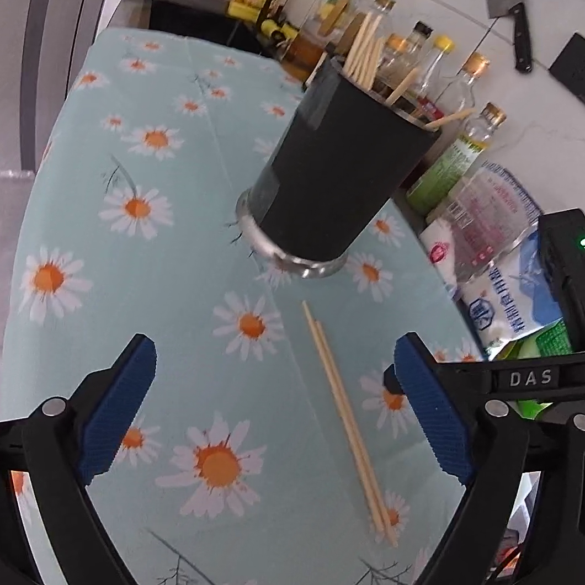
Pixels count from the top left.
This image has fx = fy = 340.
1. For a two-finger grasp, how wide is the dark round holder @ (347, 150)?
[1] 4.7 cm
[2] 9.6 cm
[2]
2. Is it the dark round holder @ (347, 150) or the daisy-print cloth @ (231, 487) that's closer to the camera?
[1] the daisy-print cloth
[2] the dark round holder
[1]
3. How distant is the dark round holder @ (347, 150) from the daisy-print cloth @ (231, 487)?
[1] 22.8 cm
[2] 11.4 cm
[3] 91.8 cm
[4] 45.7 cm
[1]
